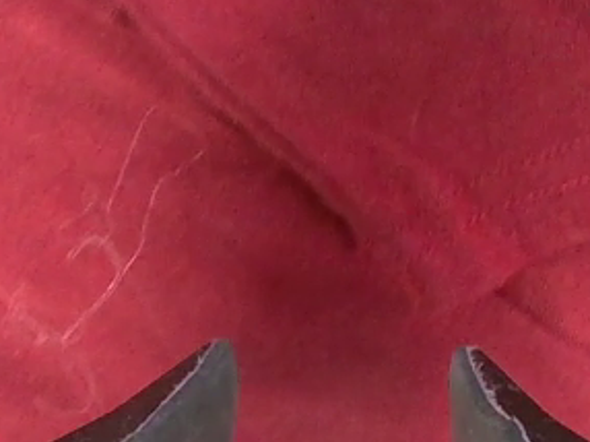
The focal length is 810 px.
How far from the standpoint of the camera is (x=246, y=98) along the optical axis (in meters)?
0.138

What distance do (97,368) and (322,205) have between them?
0.064 metres

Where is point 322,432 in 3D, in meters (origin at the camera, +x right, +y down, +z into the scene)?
(0.006, 0.047, 0.175)

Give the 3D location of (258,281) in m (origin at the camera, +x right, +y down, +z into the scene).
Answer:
(-0.007, 0.013, 0.166)

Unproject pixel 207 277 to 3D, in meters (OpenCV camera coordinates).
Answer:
(-0.018, 0.012, 0.168)

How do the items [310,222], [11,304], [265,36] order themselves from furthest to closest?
1. [11,304]
2. [310,222]
3. [265,36]

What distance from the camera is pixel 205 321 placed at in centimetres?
17.1

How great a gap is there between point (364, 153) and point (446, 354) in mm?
49

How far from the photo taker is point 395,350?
0.165 metres

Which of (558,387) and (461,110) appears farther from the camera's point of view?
(558,387)

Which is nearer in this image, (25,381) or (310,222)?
(310,222)

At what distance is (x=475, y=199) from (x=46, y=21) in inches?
3.55

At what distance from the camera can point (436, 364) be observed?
0.165m

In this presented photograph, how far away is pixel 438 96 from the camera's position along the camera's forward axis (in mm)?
141

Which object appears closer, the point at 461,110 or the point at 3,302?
the point at 461,110

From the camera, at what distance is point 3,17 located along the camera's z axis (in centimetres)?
17.0

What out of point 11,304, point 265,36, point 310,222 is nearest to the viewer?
point 265,36

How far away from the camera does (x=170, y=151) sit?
0.536ft

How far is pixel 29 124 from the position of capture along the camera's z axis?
172mm

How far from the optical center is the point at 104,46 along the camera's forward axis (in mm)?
162

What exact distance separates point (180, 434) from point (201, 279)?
2.45 inches

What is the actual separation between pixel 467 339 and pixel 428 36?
6.1 cm
